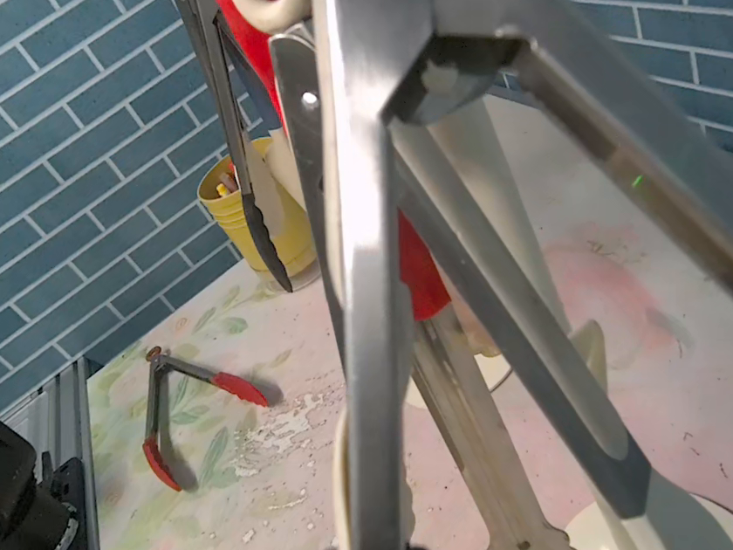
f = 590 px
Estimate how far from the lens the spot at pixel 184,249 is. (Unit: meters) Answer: Roughly 0.90 m from the viewpoint.
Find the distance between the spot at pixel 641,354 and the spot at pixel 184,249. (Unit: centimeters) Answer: Around 66 cm.
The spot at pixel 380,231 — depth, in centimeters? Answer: Close to 8 cm.
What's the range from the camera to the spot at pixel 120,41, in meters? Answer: I'd estimate 0.75 m.
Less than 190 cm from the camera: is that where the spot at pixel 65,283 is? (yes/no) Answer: yes
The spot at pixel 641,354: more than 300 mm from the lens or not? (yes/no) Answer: yes
